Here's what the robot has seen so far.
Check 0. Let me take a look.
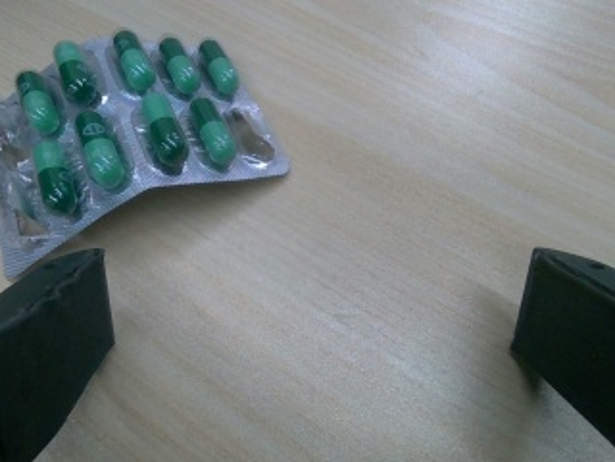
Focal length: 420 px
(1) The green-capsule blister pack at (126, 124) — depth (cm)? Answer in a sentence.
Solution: The camera sees the green-capsule blister pack at (126, 124) at a depth of 10.0 cm.
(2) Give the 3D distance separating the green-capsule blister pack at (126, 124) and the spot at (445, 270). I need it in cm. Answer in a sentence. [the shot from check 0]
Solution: In the real scene, the green-capsule blister pack at (126, 124) and the spot at (445, 270) are separated by 8.7 cm, point to point.
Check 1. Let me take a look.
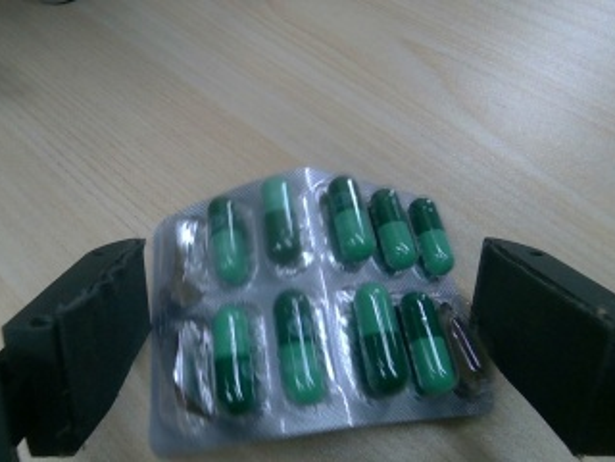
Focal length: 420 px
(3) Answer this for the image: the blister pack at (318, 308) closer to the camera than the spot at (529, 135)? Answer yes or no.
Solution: yes
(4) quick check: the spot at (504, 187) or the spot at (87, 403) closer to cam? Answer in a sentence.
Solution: Checking the spot at (504, 187) against the spot at (87, 403), the one with less depth is the spot at (87, 403).
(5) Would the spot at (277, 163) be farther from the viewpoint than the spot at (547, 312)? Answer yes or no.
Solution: yes
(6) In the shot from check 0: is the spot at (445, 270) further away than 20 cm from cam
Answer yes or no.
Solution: no
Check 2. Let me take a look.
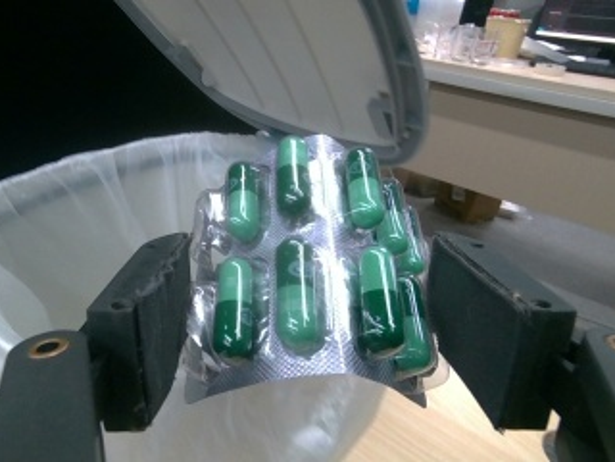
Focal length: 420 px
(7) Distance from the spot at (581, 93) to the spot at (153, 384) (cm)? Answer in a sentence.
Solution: The spot at (581, 93) lies at a distance from the spot at (153, 384) of about 138.4 cm.
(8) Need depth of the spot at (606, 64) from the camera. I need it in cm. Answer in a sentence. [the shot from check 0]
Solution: The depth of the spot at (606, 64) is 14.4 cm.
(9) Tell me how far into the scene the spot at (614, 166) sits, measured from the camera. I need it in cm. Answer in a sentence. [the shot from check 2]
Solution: Along the camera's viewing axis, the spot at (614, 166) is 121.0 cm out.
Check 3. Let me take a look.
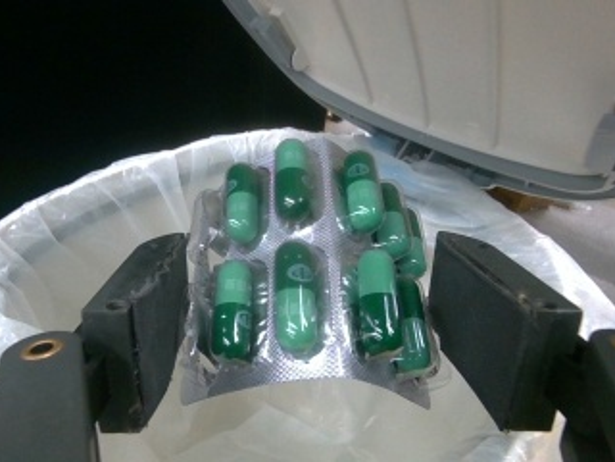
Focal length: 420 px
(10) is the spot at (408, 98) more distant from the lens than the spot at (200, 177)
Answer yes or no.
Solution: no
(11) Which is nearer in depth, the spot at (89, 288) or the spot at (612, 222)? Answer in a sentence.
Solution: Between the spot at (612, 222) and the spot at (89, 288), the nearer to the camera turns out to be the spot at (89, 288).
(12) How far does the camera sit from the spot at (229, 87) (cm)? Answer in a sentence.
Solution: The spot at (229, 87) appears at a camera distance of 39.4 cm.
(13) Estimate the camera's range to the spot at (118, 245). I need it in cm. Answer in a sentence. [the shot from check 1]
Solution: The spot at (118, 245) appears at a camera distance of 7.7 cm.
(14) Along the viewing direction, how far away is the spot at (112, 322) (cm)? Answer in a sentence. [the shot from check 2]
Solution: From the look of it, the spot at (112, 322) is 6.4 cm from the camera.
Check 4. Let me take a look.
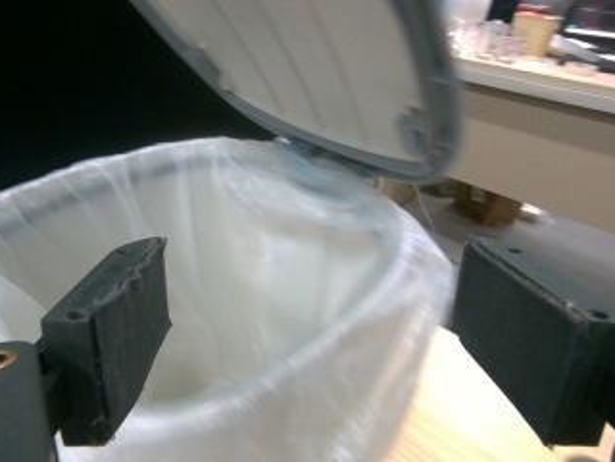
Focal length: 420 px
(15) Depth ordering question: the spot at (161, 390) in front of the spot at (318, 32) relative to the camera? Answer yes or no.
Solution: no
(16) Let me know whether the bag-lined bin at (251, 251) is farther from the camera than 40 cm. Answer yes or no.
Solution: no
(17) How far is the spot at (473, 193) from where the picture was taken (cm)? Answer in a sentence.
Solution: The depth of the spot at (473, 193) is 180.6 cm.
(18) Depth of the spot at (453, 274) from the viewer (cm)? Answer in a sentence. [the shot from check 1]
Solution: Seen from the camera, the spot at (453, 274) lies at a depth of 11.1 cm.
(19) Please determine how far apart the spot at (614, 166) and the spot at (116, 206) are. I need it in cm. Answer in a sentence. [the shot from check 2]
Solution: Between the spot at (614, 166) and the spot at (116, 206), the distance is 135.5 cm.
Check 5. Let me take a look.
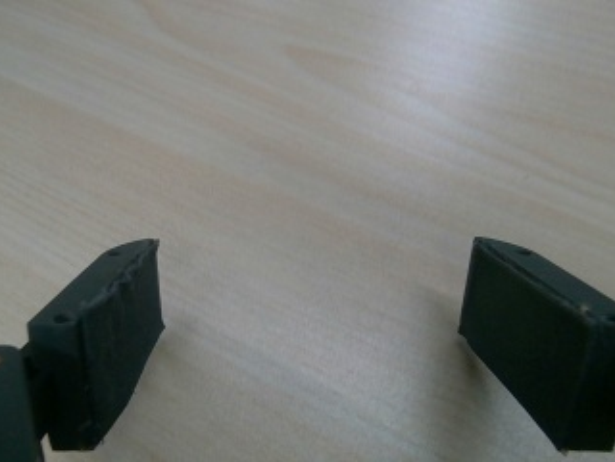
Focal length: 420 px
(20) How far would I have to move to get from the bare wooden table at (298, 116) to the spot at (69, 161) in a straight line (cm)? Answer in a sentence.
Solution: The bare wooden table at (298, 116) and the spot at (69, 161) sit about 7.8 cm from each other.
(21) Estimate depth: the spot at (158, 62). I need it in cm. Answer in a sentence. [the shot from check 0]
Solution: The estimated depth of the spot at (158, 62) from the camera is 11.5 cm.
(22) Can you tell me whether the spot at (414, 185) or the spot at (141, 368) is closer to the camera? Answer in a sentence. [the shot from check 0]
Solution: Looking at the spot at (414, 185) and the spot at (141, 368), what sits nearer the lens is the spot at (141, 368).
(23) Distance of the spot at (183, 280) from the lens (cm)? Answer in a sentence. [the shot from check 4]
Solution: The spot at (183, 280) has a depth from the camera of 30.3 cm.
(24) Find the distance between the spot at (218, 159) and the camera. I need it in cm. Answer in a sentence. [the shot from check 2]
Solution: The distance from the camera to the spot at (218, 159) comes out to 29.9 cm.
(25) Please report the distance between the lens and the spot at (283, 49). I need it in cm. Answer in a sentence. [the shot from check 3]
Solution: The z-distance from the camera to the spot at (283, 49) is 21.7 cm.
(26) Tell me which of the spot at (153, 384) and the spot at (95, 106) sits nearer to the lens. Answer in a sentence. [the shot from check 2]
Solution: Of the spot at (95, 106) and the spot at (153, 384), the one nearer the lens is the spot at (153, 384).
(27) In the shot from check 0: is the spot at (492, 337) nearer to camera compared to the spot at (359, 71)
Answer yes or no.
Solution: yes
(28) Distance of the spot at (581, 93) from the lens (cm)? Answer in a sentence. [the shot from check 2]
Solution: The distance from the camera to the spot at (581, 93) comes out to 116.7 cm.
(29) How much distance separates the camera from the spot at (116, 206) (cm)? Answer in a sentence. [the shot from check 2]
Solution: The depth of the spot at (116, 206) is 27.1 cm.
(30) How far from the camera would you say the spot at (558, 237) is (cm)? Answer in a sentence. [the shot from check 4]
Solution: From the lens, the spot at (558, 237) is about 175.2 cm away.
